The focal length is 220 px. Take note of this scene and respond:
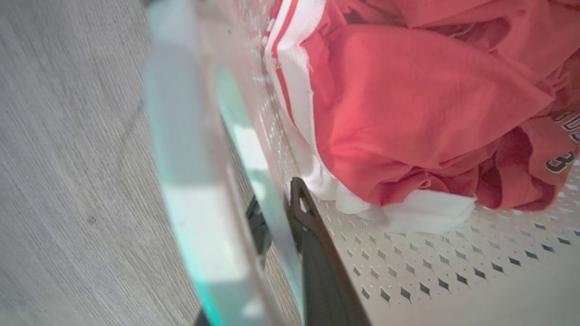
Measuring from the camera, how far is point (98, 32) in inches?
8.27

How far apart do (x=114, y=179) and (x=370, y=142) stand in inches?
11.12

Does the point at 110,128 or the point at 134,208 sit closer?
the point at 110,128

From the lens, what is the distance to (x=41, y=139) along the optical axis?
231mm

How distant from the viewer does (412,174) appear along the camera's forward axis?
14.8cm

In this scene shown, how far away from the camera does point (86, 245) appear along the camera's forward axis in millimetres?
273

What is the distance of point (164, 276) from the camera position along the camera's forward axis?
302 millimetres

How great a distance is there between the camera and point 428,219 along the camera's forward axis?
0.163 metres

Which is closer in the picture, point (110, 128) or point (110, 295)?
point (110, 128)

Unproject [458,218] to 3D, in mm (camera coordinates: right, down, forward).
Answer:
(130, 47, 168)

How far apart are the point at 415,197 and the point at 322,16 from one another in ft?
0.433

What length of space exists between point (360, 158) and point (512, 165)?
0.399ft

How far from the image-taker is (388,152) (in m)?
0.137

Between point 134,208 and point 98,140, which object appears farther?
point 134,208

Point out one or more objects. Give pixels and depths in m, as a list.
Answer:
- wall (430, 272): 0.154 m

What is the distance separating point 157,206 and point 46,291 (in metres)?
0.215

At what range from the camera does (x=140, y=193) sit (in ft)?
0.864

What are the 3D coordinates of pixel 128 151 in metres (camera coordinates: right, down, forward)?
(-0.182, -0.006, 0.248)
